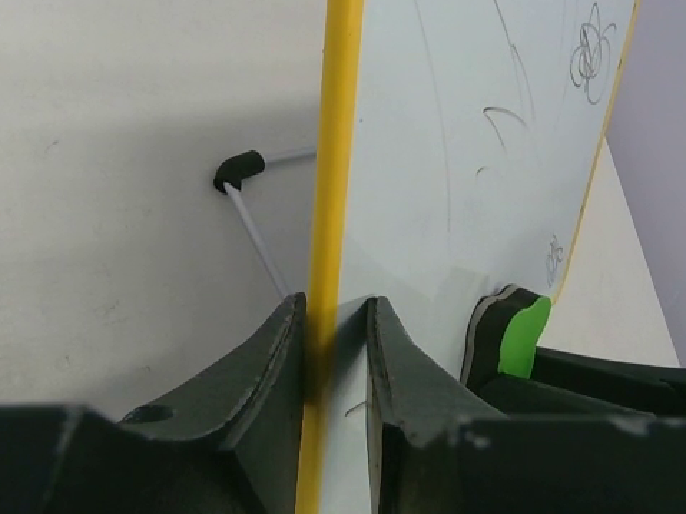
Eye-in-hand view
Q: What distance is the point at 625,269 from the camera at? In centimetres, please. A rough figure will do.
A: Roughly 66 centimetres.
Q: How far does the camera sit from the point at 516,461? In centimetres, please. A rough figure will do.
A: It's about 3 centimetres away.
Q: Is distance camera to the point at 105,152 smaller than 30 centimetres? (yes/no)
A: Yes.
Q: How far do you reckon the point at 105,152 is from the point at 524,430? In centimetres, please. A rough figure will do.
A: Best guess: 20 centimetres.
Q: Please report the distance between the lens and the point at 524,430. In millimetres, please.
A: Estimated at 33 millimetres.
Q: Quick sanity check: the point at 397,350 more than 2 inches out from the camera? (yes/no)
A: Yes.
